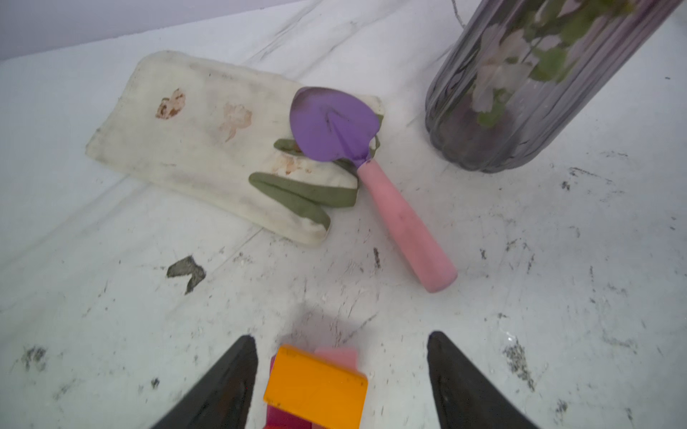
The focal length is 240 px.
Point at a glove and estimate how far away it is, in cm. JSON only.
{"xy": [193, 148], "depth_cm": 22.2}
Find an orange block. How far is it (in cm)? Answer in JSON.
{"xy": [316, 386], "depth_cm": 14.3}
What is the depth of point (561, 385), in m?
0.163
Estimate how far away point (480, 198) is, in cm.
20.6
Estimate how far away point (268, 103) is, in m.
0.233
